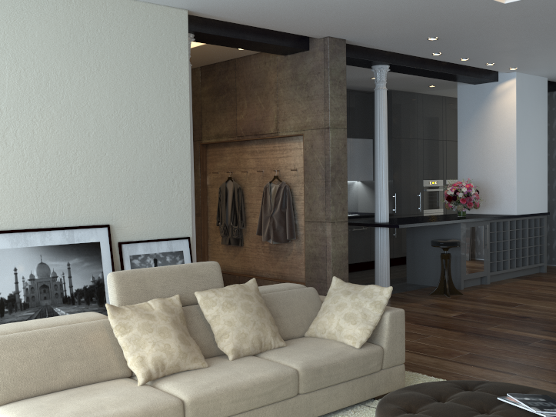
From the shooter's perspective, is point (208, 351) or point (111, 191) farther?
point (111, 191)

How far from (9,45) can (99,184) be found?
1235 millimetres

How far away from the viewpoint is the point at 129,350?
12.2 ft

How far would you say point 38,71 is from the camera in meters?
5.16

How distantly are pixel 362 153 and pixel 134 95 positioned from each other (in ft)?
21.3

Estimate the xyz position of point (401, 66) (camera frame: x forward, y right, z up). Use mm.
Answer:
(8577, 1558, 1786)

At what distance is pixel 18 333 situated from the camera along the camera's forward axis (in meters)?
3.57

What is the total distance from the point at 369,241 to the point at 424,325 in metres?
4.37

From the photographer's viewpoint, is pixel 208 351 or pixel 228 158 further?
pixel 228 158

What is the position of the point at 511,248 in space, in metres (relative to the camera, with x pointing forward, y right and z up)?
(9.93, 3.40, -0.59)

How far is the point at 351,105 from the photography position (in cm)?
1144

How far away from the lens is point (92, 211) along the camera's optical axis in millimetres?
5474

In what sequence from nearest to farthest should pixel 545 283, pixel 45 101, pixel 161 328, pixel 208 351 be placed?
1. pixel 161 328
2. pixel 208 351
3. pixel 45 101
4. pixel 545 283

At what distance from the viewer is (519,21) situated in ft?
21.9

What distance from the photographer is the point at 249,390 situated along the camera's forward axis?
372 centimetres

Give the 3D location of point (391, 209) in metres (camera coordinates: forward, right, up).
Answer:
(11.58, 1.92, -0.02)

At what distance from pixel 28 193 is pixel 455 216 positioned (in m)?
6.37

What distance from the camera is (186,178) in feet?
19.9

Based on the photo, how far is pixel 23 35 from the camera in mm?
5079

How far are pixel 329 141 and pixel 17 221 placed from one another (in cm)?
341

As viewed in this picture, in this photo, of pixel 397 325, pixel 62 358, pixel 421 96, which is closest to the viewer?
pixel 62 358

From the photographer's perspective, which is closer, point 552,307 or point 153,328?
point 153,328

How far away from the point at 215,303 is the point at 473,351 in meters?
2.64
